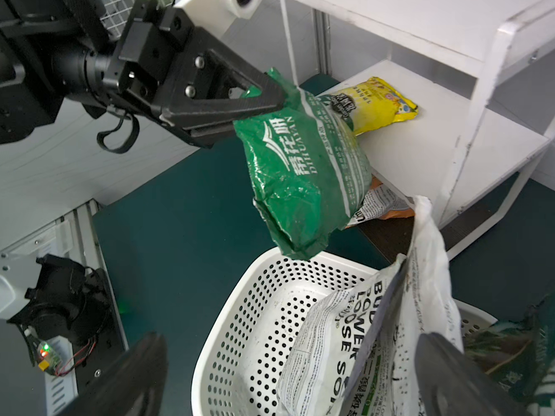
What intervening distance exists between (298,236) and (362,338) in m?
0.16

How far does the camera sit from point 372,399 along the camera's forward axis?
26.0 centimetres

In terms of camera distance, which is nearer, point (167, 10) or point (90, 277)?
point (167, 10)

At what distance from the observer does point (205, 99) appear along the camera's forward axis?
190 millimetres

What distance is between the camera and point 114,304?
53.2cm

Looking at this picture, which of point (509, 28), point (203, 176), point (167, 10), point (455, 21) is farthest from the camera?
point (203, 176)

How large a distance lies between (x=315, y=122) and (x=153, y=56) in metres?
0.12

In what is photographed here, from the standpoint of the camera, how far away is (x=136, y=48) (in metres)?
0.18

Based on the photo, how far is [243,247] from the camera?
1.828ft

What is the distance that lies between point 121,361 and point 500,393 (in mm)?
97

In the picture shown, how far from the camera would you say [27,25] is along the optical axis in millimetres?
180

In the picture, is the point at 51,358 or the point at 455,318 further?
the point at 51,358

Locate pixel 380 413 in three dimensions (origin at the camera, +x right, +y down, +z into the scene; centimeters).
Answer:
(8.8, 16.2, 24.7)

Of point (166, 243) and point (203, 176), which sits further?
point (203, 176)

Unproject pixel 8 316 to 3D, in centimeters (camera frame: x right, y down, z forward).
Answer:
(-34.5, 12.8, 37.7)

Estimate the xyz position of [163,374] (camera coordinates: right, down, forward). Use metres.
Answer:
(-0.039, 0.053, 0.100)

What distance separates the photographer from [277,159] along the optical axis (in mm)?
185

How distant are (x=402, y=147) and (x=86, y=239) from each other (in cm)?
67.0

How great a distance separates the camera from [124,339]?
1.608ft

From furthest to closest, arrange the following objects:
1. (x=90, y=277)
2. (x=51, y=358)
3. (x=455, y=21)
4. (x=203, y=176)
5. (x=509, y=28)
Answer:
1. (x=203, y=176)
2. (x=90, y=277)
3. (x=51, y=358)
4. (x=455, y=21)
5. (x=509, y=28)

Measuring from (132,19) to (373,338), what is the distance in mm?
293

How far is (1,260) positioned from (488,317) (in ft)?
1.95

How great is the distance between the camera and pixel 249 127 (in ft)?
0.61
